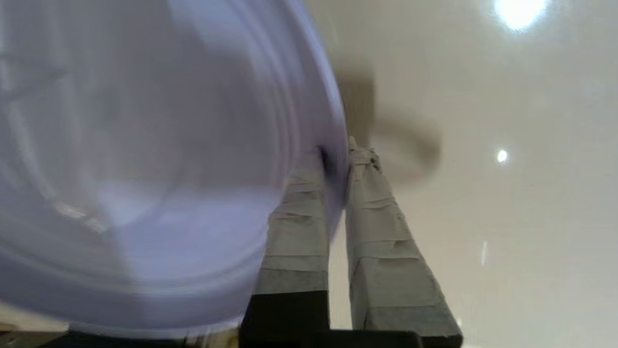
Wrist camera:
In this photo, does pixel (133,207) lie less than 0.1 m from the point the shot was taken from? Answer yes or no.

no

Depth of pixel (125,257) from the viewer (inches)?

approx. 8.1 in

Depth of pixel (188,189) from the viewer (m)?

approx. 0.211 m

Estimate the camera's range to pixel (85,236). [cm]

approx. 20.1 cm

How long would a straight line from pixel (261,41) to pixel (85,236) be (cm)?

approx. 15.4 cm

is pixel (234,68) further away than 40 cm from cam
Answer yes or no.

no

